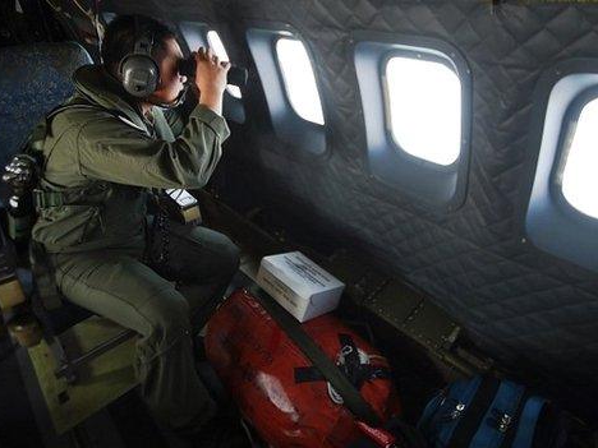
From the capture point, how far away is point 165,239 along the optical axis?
2689 mm

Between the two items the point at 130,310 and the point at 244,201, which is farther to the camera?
the point at 244,201

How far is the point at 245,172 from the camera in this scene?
4221 millimetres

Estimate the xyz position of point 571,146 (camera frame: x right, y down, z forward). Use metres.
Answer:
(1.21, -0.34, 1.79)

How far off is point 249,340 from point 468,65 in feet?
6.17

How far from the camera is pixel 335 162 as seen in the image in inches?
117

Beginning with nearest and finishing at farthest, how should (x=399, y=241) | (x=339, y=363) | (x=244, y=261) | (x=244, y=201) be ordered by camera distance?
(x=339, y=363)
(x=399, y=241)
(x=244, y=261)
(x=244, y=201)

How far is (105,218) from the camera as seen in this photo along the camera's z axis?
223 cm

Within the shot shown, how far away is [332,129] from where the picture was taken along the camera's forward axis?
281 cm

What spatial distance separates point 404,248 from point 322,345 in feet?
2.92

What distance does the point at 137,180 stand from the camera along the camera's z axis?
1.88 meters

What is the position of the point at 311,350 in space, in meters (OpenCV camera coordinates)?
(0.07, 0.73, 2.36)

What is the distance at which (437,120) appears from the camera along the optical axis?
2392 mm

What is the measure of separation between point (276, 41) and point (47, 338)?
2483 mm

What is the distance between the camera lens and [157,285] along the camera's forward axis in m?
2.21

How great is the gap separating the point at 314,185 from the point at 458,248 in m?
1.31

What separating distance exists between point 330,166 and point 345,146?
10.6 inches

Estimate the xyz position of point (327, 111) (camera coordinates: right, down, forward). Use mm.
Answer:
(194, -753, 2735)

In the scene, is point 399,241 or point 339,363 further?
point 399,241

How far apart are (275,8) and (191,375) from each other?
2.12m

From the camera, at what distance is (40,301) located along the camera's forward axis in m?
2.26

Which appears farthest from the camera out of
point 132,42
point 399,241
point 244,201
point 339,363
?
point 244,201

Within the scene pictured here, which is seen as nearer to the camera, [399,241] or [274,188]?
[399,241]
